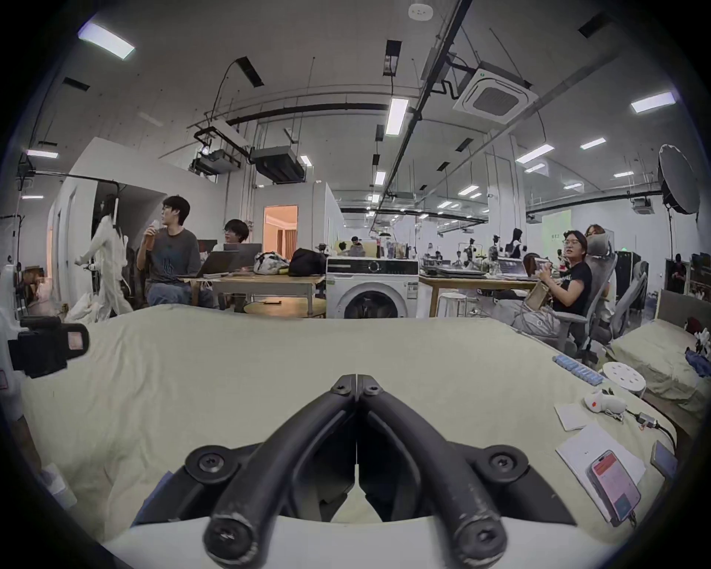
Prompt: What is the distance between the camera and point <507, 372>? A rough figure will do.
Response: 45 centimetres

Prompt: I'd like the distance from the camera to point <493, 333>. A rough figure will do.
Response: 76 centimetres

Prompt: How far is point <244, 371> from me, looking through this camera? A rough figure will do.
Response: 45 centimetres

Prompt: does point <470, 288> exceed 70 centimetres in distance from the camera
Response: Yes

Prompt: camera distance: point <263, 144> less than point <457, 370>?
Response: No

Prompt: If I'm looking through this camera, how far away is point <316, 380>? A rough figure will do.
Response: 46 centimetres

